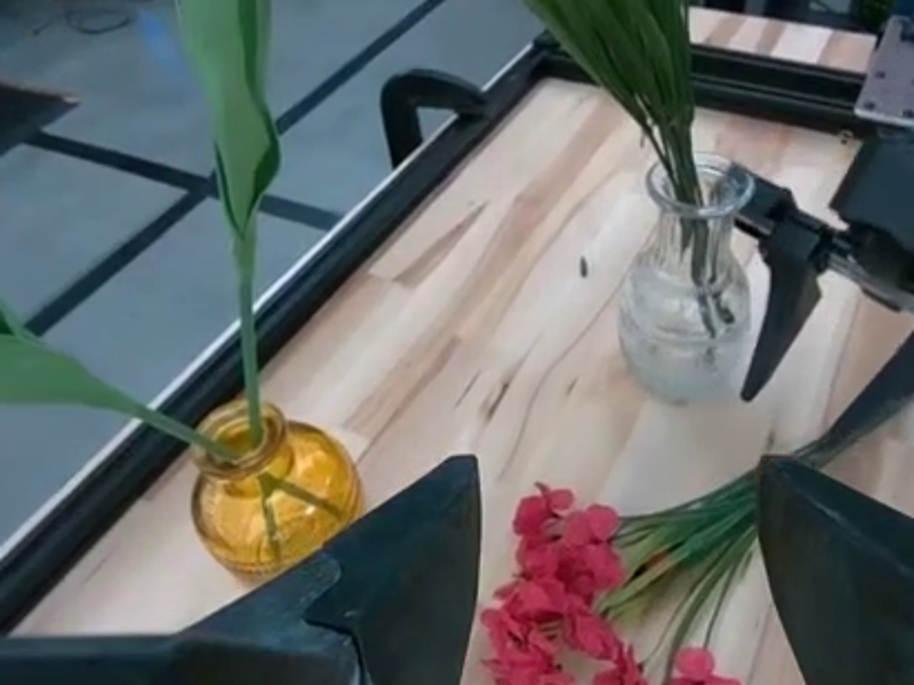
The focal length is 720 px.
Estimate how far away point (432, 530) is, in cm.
7.9
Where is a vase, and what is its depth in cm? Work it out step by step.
Pixel: (686, 305)
Endpoints: (626, 277), (746, 280)
Size in the image = √((746 − 626)² + (280 − 277)²) = 120 px
Real size ≈ 6.3 cm
Depth = focal length × real size ÷ size in the image = 720 × 6.3 ÷ 120 = 37.8 cm
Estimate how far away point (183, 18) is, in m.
0.164
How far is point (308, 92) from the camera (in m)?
2.377
